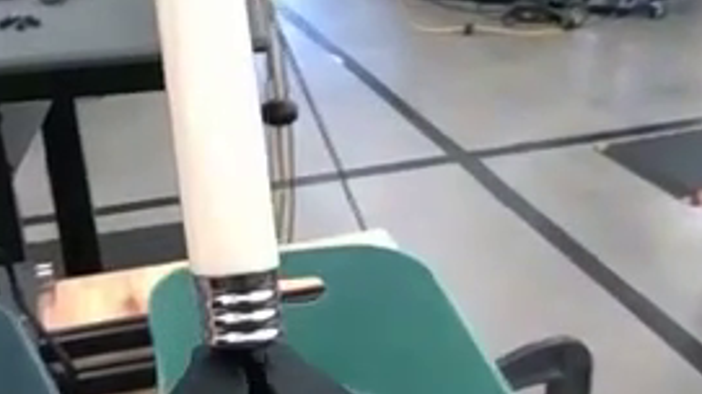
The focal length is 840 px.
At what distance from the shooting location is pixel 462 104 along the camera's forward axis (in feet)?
11.436

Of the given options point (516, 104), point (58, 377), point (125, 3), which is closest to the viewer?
point (58, 377)

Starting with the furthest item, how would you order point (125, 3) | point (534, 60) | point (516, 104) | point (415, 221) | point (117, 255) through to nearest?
1. point (534, 60)
2. point (516, 104)
3. point (415, 221)
4. point (117, 255)
5. point (125, 3)

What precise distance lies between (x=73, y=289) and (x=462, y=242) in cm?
186.4

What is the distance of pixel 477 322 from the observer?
2169mm

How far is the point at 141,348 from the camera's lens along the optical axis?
652 mm

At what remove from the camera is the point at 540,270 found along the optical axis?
7.822 ft

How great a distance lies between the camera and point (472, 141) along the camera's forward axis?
124.78 inches

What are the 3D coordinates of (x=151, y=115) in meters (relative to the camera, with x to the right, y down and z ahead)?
(-0.850, -0.348, 3.498)

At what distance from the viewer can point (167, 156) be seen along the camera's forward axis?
310.5 cm

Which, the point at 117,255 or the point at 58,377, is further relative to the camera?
the point at 117,255

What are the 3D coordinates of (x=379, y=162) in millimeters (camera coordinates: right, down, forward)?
(84, -120, 3028)

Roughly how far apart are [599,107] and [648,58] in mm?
638

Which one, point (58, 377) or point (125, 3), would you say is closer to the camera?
point (58, 377)

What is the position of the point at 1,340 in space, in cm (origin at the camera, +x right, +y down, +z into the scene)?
(-22.6, 9.3, 51.0)

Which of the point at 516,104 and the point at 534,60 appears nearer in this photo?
the point at 516,104

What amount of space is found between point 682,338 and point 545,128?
1270mm

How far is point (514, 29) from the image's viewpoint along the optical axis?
170.60 inches

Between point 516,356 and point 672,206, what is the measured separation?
2263 millimetres

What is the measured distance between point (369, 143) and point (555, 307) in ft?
3.728

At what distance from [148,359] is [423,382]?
8.53 inches

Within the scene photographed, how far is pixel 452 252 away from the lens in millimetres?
2465

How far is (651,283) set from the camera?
2.337 meters
